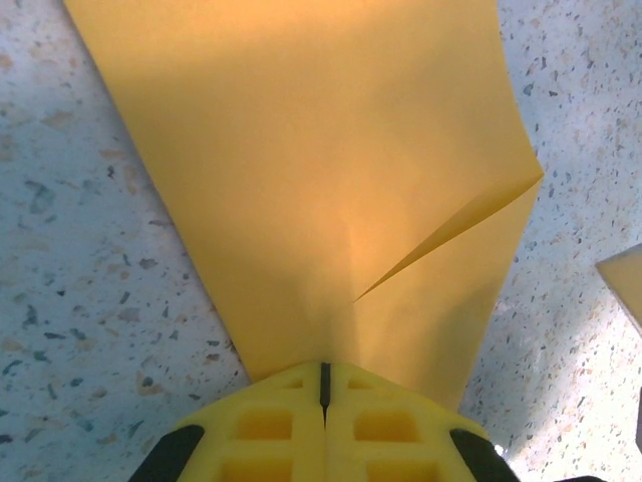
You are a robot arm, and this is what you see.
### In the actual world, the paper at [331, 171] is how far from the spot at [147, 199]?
I get 3.8 cm.

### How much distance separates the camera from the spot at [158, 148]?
Maybe 6.8 cm.

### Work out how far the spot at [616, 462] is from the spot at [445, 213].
About 18.2 cm apart.

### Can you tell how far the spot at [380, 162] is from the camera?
9.2 cm.

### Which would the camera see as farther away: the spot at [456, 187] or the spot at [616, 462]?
the spot at [616, 462]

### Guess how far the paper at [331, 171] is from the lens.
Looks like 8.6 cm.

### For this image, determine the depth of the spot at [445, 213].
That's 10.4 cm.

